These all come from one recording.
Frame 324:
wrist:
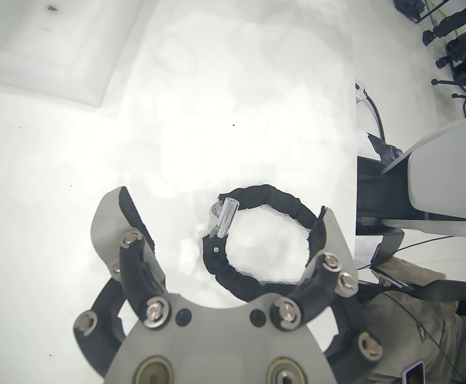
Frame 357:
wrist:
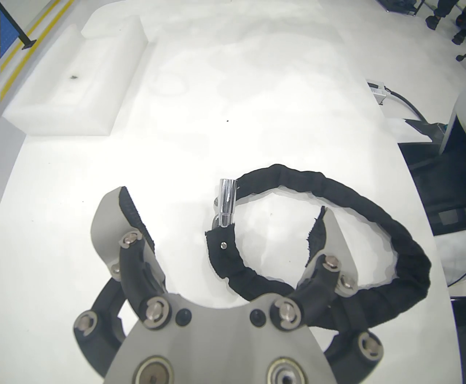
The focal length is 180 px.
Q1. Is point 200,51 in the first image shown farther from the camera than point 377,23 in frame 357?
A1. Nope.

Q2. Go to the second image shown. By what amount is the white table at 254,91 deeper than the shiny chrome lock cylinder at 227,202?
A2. 0.110 meters.

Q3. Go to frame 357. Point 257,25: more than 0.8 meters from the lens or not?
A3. Nope.

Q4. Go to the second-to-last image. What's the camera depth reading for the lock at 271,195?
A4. 0.253 meters.

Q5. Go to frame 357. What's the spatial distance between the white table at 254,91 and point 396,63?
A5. 1.826 meters.

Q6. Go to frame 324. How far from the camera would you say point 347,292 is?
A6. 0.073 meters.

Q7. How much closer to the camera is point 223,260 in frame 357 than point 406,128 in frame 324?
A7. 1.146 meters.

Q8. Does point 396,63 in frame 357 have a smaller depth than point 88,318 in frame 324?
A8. Nope.

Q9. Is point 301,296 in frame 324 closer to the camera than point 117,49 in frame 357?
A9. Yep.

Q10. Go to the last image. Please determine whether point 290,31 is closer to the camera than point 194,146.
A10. Nope.

